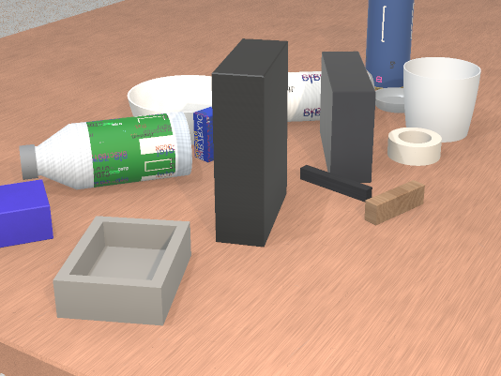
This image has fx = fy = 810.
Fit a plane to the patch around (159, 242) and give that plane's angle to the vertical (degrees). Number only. 0
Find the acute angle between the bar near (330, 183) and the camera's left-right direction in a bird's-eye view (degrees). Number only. 42
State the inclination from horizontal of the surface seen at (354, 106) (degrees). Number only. 90
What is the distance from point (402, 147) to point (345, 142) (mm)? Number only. 76
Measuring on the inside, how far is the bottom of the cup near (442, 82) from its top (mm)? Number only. 66
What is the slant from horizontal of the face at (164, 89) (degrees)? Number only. 77
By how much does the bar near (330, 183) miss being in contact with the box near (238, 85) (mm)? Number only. 32
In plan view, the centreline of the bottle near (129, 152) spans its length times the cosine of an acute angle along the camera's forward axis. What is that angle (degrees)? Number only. 74
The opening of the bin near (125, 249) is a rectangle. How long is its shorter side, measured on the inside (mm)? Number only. 57
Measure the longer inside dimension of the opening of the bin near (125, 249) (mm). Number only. 74
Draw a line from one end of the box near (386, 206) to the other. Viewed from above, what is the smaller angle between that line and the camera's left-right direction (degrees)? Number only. 39
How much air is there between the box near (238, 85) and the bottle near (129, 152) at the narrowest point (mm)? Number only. 47
